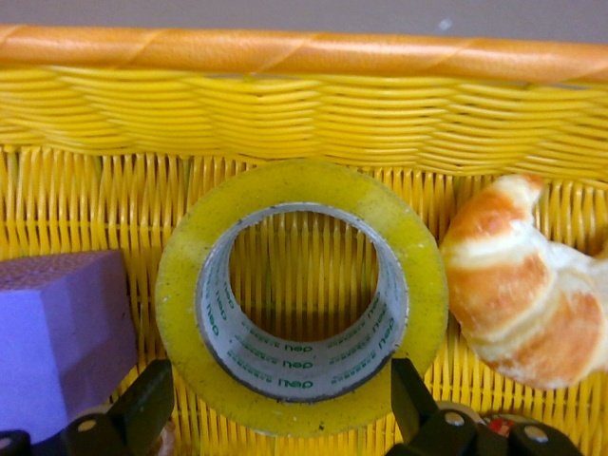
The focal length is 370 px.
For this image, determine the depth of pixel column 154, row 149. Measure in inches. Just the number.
6.9
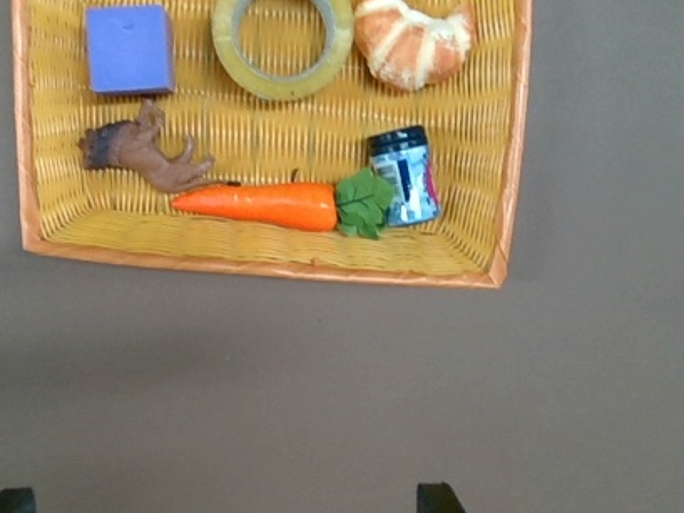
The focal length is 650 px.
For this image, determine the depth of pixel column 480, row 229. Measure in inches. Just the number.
21.7
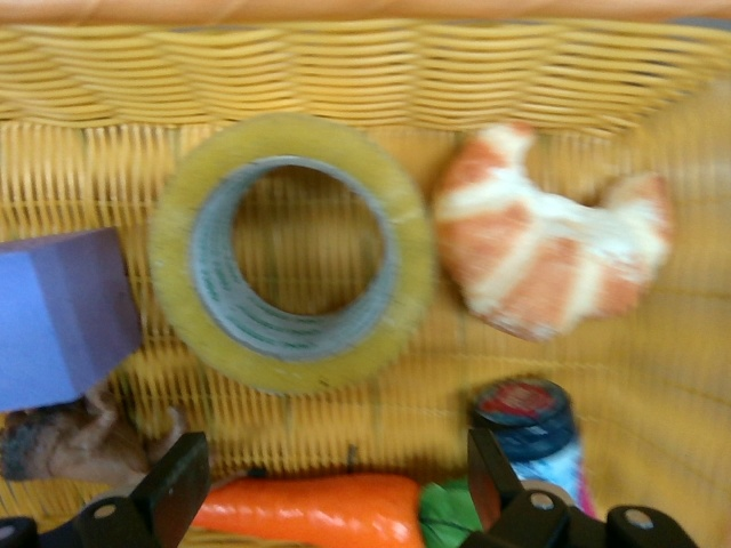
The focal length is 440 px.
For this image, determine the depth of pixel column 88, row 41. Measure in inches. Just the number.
6.3
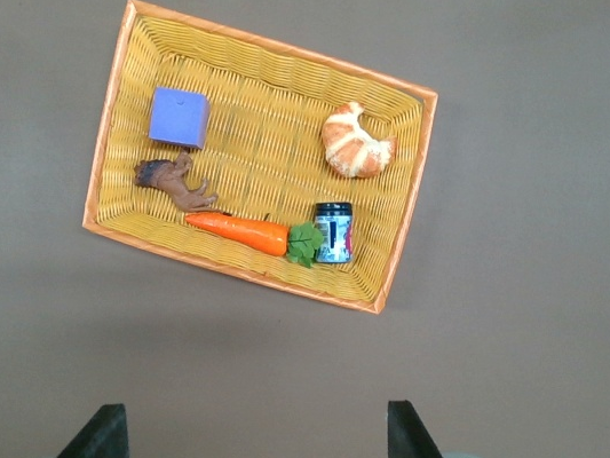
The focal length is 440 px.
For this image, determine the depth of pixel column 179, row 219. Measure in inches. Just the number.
23.6
